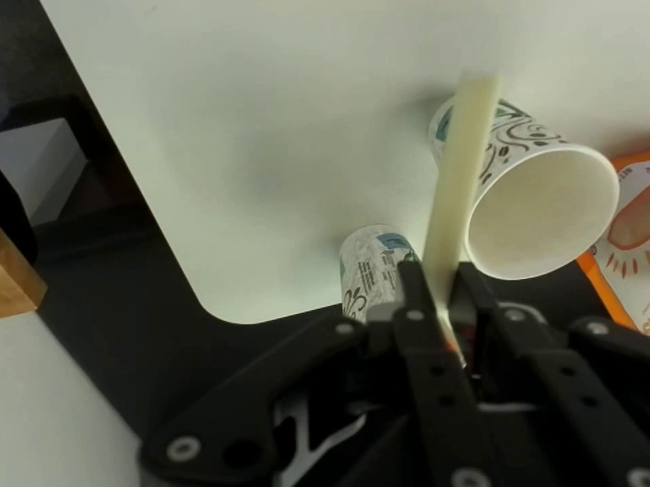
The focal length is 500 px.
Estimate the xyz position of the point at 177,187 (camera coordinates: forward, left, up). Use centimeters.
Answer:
(35.4, 10.3, 3.9)

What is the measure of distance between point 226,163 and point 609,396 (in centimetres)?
29.8

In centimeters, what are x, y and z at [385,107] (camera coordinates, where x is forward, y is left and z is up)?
(33.7, -4.1, 9.3)

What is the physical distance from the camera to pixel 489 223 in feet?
1.045

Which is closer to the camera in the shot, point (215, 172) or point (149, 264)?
point (215, 172)

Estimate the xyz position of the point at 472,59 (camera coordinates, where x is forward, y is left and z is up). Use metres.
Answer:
(0.324, -0.098, 0.122)

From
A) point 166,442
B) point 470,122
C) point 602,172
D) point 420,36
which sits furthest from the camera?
point 420,36

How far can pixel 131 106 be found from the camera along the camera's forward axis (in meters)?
0.314

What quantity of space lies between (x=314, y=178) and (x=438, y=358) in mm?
276

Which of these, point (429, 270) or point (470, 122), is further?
point (429, 270)

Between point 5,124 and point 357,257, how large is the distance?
0.964 meters

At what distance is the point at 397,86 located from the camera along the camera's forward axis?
32.9 cm

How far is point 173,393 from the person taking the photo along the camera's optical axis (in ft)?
3.104

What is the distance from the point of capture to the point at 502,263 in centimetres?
29.4

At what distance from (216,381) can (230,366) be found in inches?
1.94

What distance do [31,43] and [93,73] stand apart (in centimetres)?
84.7

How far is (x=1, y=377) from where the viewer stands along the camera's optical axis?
676 mm

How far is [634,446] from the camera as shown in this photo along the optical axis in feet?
0.241

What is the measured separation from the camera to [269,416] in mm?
91

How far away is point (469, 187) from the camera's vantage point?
0.147 m

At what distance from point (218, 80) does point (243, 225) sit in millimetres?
113

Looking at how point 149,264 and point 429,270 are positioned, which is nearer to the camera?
point 429,270

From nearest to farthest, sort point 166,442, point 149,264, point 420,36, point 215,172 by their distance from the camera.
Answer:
point 166,442, point 420,36, point 215,172, point 149,264
